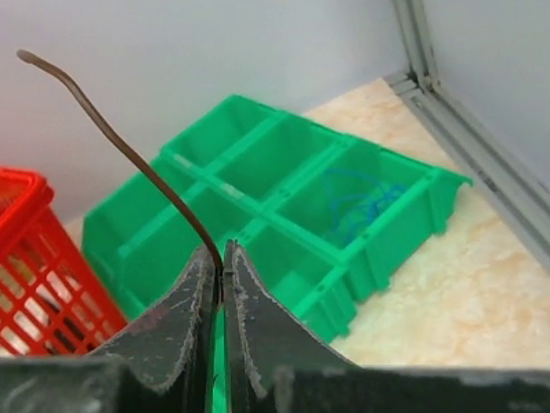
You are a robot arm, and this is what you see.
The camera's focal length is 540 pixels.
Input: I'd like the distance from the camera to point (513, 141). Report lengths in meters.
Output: Estimated at 0.660 m.
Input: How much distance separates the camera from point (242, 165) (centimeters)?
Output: Depth: 67.5 cm.
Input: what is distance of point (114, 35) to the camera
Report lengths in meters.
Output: About 0.709 m from the camera.
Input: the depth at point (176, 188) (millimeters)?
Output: Point (176, 188) sits about 751 mm away.
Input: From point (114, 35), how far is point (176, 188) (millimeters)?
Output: Approximately 225 mm.
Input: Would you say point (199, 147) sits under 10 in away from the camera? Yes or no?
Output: No.
